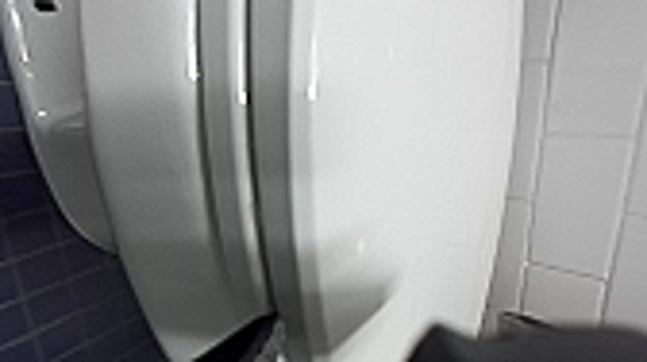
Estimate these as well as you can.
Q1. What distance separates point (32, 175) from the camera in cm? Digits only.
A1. 42.6

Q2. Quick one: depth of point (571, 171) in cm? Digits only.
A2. 41.8

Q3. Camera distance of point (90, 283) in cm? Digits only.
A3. 49.2

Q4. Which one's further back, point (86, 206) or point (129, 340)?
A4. point (129, 340)

